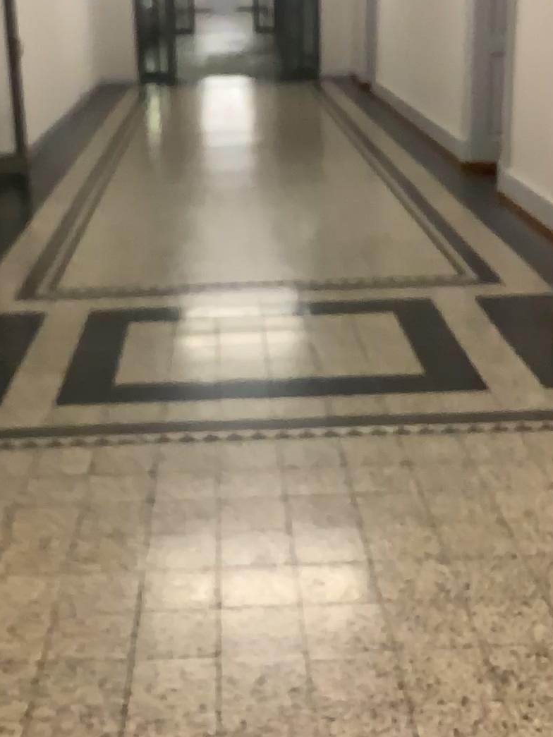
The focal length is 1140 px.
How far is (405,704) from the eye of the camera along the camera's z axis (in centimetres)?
251

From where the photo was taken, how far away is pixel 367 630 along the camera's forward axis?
278 centimetres

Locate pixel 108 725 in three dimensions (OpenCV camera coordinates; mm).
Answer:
(-348, 736, 2447)

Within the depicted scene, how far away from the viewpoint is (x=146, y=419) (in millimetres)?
4079

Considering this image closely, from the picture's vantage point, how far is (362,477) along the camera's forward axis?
142 inches

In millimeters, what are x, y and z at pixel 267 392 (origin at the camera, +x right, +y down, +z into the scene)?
(-34, 87, 4287)

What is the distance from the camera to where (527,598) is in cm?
290

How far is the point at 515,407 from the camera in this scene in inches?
160

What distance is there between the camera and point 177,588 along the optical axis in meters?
2.98

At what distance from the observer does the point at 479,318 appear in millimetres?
4984

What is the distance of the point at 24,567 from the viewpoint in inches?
121
